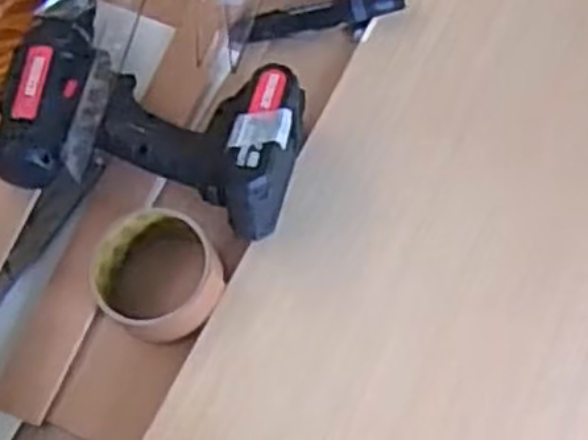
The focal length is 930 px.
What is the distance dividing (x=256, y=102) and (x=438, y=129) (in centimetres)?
14.7

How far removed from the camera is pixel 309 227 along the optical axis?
25.88 inches

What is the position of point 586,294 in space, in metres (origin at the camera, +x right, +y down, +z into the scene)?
(0.196, 0.050, 0.615)

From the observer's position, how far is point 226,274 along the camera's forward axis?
65.7 centimetres

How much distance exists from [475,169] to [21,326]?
0.341 meters

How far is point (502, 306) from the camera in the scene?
617mm

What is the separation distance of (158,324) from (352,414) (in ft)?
0.491

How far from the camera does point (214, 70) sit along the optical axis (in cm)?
72.0

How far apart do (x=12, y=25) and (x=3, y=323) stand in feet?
0.748

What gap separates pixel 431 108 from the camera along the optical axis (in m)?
0.691

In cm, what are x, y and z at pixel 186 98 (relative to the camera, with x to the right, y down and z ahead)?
(-8.1, -9.2, 71.2)

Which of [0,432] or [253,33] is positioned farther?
[253,33]

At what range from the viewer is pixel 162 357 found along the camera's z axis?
0.644 metres

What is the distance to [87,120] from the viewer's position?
2.121 feet

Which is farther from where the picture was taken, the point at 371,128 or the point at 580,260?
the point at 371,128

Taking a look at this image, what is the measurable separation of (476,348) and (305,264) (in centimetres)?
13.0

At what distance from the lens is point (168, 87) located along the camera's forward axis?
0.717 meters

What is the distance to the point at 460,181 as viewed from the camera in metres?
0.662

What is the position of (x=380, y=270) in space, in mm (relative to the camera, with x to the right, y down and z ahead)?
(59, 35, 636)

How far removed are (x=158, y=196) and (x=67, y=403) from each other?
0.159 metres
